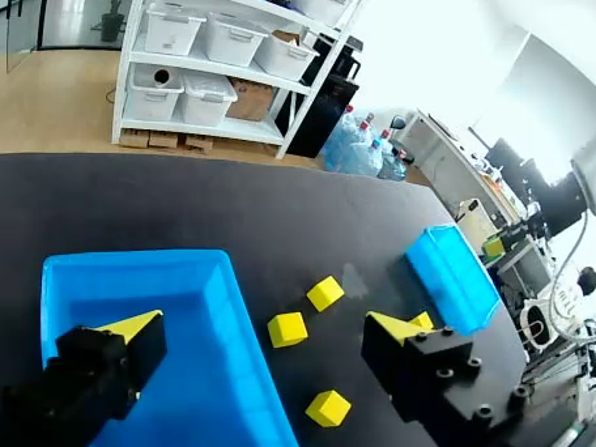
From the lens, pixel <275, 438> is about 0.179 m away.
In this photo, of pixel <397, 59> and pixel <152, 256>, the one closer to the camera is pixel <152, 256>.
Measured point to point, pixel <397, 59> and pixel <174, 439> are 2.852 m apart.
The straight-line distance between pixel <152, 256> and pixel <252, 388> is 0.145 m.
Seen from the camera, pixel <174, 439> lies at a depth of 0.170 m.
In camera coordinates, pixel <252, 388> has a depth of 0.207 m.
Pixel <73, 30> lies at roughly 1.530 m from the camera.
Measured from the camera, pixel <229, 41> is 1.130 m away.
